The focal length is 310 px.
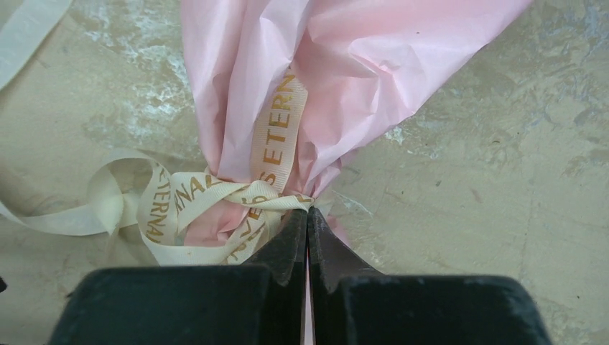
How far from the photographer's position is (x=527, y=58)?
25.3 cm

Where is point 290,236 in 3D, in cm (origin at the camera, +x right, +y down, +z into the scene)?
(-0.6, 1.9, 10.2)

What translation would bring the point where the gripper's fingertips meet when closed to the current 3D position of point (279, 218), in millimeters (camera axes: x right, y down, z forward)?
(-13, -7, -1)

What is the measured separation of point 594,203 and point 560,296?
0.090 m

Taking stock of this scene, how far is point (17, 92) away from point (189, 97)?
0.124m

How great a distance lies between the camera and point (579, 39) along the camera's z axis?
25.4 cm

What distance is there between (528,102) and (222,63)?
0.249m

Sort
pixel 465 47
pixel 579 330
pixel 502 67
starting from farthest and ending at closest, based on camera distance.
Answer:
pixel 579 330, pixel 502 67, pixel 465 47

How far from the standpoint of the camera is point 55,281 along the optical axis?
0.246 metres

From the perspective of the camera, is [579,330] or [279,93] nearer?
[279,93]

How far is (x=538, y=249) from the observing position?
0.275m

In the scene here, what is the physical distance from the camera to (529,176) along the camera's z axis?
0.266 meters

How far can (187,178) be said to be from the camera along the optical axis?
0.510 ft

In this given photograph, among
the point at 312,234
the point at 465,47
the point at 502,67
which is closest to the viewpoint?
the point at 312,234

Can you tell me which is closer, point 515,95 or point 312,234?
point 312,234

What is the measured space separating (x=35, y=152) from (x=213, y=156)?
0.579 ft

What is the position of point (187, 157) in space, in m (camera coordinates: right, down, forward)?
(-0.095, -0.015, 0.241)

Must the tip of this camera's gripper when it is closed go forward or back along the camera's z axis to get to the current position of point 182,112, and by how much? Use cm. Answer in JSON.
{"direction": "forward", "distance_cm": 8.9}

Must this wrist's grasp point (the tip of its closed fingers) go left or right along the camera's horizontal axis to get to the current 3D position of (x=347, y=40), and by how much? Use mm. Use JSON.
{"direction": "right", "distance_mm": 19}

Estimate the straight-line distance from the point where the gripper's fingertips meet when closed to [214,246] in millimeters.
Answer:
48

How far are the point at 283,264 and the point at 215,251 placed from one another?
0.084 metres

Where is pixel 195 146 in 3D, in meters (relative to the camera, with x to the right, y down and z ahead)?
(-0.089, -0.023, 0.241)

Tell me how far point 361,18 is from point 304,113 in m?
0.049

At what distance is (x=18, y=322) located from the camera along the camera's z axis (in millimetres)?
247

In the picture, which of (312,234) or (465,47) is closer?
(312,234)

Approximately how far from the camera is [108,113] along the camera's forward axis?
233 mm

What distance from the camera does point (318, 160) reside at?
0.145m
